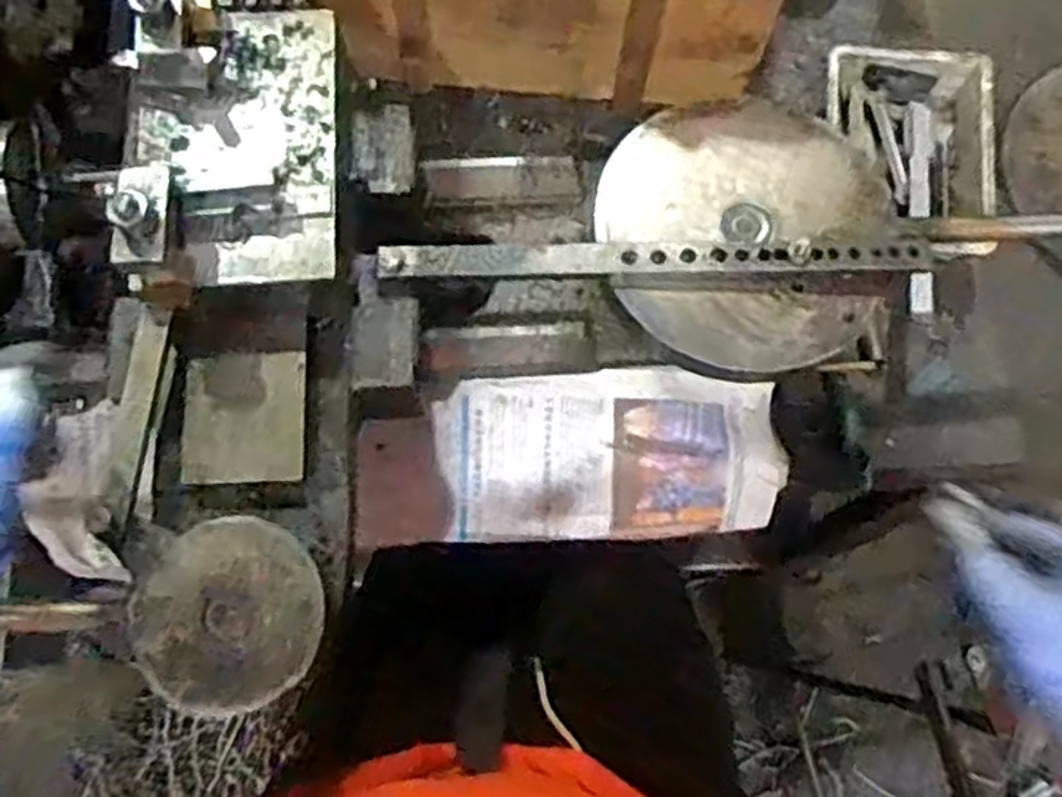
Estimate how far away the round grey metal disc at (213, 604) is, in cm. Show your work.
Edge pixels: (225, 516), (225, 718)
True span ≈ 10.4 cm
Span in the image = 718 - 516 = 202 px
Focal length ≈ 940 px
Distance = focal length * true span / span in the image = 940 * 10.4 / 202 = 48.4 cm
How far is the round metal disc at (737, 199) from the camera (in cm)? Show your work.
Edge pixels: (591, 217), (895, 217)
True span ≈ 19.1 cm
Span in the image = 895 - 591 = 304 px
Distance = focal length * true span / span in the image = 940 * 19.1 / 304 = 59.1 cm
